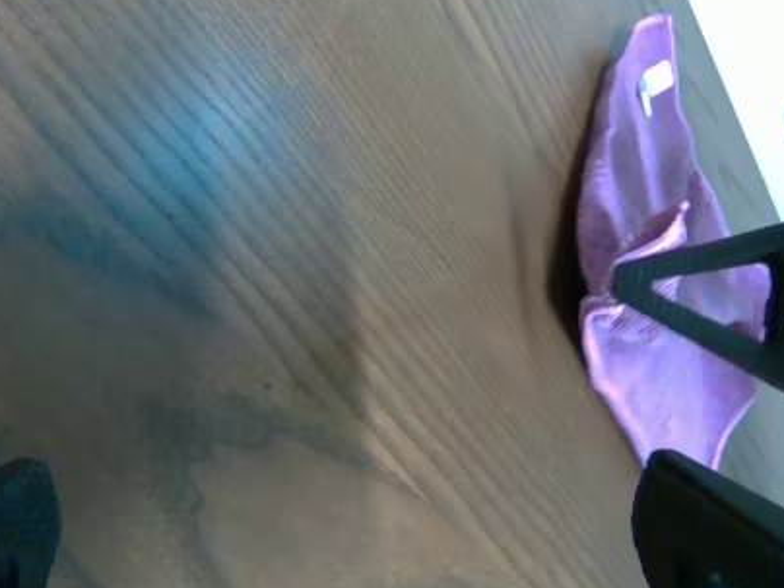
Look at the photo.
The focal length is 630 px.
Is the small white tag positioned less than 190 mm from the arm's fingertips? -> No.
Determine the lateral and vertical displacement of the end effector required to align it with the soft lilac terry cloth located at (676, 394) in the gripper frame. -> 209 mm right and 170 mm down.
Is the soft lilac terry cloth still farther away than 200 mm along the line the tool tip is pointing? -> Yes.
